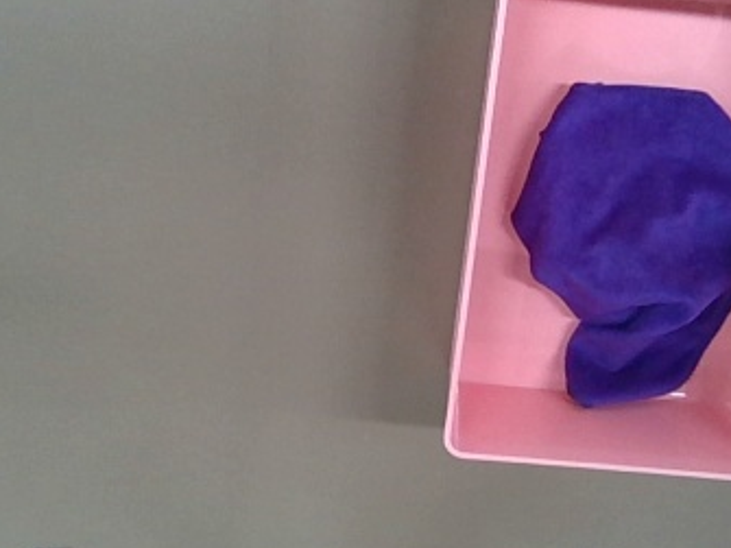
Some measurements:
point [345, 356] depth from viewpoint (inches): 26
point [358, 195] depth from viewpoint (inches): 24
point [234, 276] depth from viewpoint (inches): 25
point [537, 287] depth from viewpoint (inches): 25
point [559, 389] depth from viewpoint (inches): 26
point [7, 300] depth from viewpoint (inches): 26
